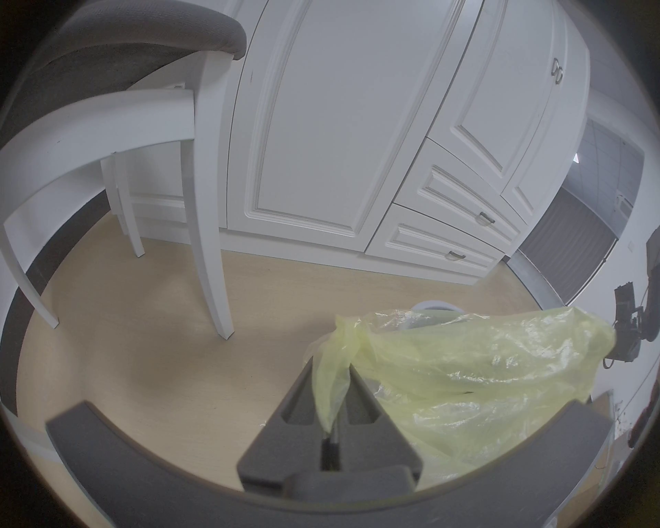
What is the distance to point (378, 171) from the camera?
377 millimetres

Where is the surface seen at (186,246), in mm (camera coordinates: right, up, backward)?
(-424, 52, -439)

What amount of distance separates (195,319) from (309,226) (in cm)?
35.4

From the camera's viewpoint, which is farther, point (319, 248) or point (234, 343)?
point (319, 248)

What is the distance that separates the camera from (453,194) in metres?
0.430

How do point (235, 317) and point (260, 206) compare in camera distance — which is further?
point (260, 206)

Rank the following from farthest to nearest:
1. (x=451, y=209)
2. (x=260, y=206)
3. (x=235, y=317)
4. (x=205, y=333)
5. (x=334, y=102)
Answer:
(x=451, y=209) > (x=260, y=206) > (x=235, y=317) > (x=205, y=333) > (x=334, y=102)

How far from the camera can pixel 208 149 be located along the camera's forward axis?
4.47 inches

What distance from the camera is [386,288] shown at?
1.964 ft

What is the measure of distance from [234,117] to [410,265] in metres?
0.686

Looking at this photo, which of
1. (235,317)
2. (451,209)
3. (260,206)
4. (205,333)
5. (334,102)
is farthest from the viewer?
(451,209)

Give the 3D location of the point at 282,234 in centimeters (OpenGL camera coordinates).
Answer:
(-12.5, 8.0, -46.8)

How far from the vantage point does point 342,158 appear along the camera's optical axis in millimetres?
351

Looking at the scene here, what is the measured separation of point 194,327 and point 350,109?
21.32 inches

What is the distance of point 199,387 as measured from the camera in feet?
0.761

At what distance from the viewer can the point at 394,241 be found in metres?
0.537

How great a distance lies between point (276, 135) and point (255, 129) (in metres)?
0.045

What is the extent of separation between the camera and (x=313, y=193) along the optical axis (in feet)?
1.313

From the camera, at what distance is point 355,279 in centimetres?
58.1

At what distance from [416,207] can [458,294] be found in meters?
0.551

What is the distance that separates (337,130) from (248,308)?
43.3 cm

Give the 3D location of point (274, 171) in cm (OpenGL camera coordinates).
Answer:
(-11.9, 20.2, -34.9)
